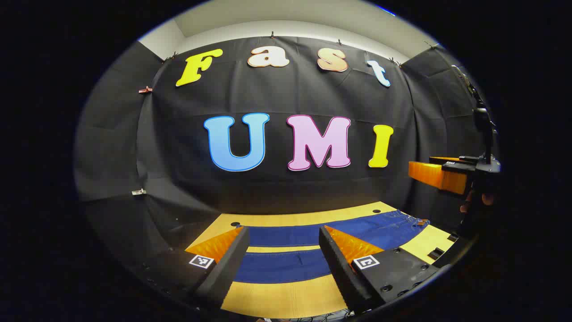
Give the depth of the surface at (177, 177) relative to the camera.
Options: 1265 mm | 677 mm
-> 677 mm
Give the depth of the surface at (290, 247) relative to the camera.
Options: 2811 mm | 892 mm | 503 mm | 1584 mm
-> 503 mm
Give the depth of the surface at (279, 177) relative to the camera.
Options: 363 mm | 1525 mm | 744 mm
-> 744 mm
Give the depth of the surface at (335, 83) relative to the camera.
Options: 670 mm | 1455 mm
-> 670 mm
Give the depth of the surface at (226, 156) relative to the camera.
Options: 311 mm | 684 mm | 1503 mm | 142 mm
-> 684 mm
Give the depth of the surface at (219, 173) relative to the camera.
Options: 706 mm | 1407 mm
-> 706 mm
